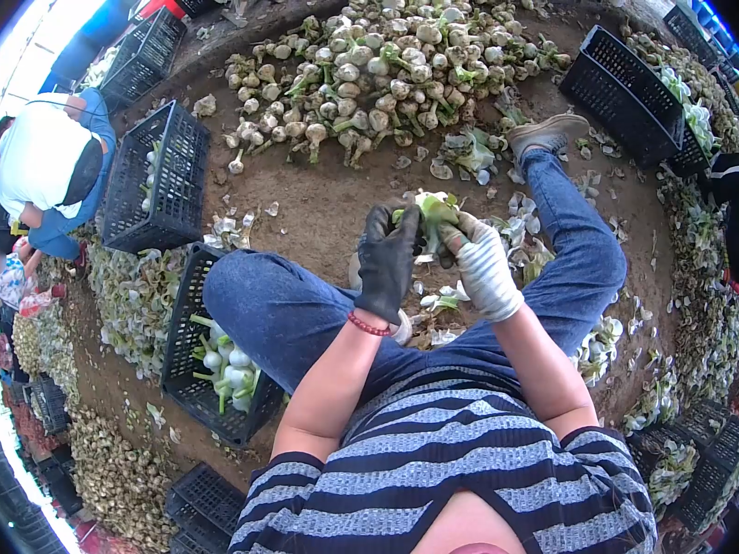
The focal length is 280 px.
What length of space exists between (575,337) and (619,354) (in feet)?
1.73

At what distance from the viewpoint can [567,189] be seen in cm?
50.4

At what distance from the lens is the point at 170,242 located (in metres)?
0.74

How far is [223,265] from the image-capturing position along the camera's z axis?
387 mm

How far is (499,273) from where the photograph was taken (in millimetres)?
300

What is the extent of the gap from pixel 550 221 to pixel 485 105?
0.46 m

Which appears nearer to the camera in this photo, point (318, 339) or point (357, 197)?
point (318, 339)

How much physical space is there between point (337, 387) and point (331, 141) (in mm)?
701

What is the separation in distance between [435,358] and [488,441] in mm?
244

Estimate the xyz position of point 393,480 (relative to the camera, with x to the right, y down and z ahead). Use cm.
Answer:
(2.0, 16.8, 18.9)

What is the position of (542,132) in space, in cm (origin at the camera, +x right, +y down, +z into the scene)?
(47.0, -39.7, 59.5)

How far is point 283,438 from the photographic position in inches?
12.01

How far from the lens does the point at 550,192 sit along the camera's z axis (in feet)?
1.74

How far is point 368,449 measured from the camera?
0.775 ft

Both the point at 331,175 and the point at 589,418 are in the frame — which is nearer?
the point at 589,418

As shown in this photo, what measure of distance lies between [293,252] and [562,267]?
694 millimetres

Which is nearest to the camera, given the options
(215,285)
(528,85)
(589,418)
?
(589,418)

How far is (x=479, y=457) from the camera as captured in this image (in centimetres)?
19.4

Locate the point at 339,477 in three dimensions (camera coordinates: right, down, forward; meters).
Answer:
(-0.027, 0.179, 0.207)

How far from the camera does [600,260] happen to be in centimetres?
38.6

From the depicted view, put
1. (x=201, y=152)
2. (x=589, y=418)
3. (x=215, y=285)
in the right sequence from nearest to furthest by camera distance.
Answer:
(x=589, y=418)
(x=215, y=285)
(x=201, y=152)

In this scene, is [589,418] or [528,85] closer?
[589,418]

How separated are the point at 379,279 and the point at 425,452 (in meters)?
0.20
